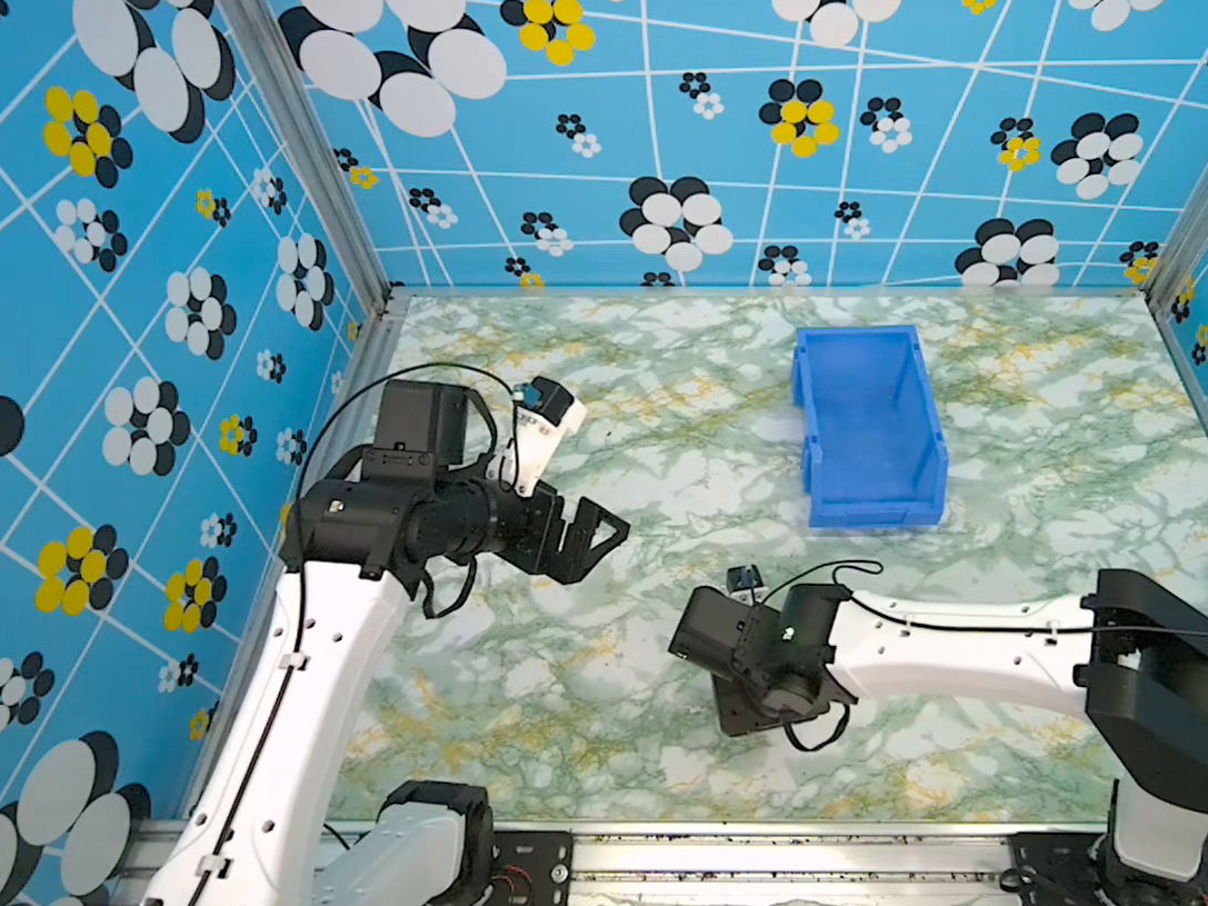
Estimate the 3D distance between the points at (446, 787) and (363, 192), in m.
0.78
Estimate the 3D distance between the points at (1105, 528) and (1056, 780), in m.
0.30
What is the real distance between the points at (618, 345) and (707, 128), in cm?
32.5
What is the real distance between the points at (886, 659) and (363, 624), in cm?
32.9
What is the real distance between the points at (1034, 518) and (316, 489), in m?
0.80
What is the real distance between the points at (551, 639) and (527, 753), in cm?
11.6
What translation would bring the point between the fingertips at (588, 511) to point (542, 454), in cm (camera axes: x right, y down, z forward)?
-2.4, -6.1, -8.3
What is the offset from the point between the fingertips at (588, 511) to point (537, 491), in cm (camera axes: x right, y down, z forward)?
-2.4, -3.4, -10.0
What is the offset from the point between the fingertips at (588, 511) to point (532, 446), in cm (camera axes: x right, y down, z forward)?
-3.2, -6.8, -8.2
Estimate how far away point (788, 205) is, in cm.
115.3
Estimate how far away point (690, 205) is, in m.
1.15
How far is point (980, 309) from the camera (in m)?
1.21
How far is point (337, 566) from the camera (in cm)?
47.8
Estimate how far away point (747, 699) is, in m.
0.73
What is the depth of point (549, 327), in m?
1.19
